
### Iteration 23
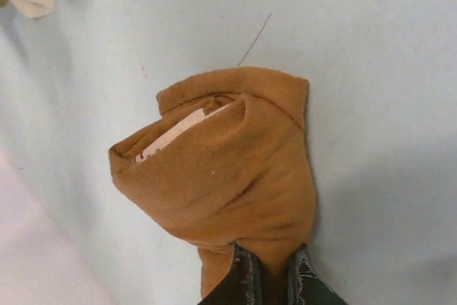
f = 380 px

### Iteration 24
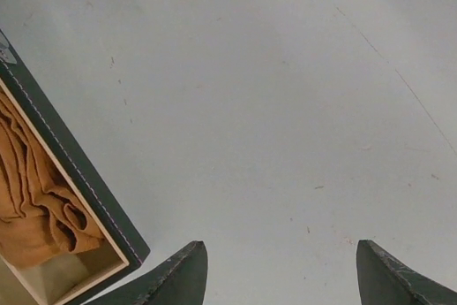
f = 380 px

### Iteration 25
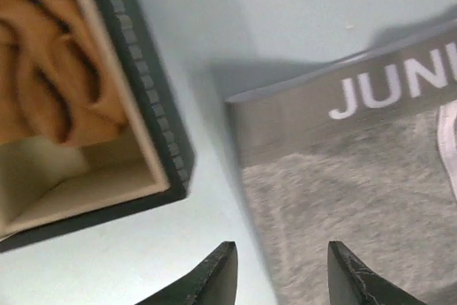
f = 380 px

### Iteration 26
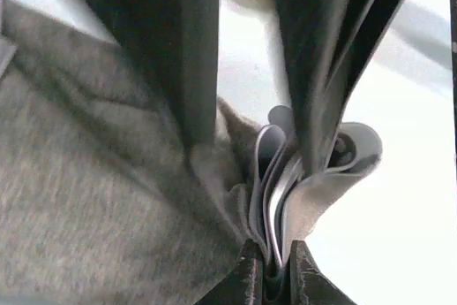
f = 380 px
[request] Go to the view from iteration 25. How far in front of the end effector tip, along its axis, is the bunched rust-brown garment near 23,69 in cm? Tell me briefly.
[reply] Roughly 2.2 centimeters.
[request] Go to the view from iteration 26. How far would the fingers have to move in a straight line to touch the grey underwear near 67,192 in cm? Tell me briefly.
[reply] 8.4 centimeters from the fingertips.
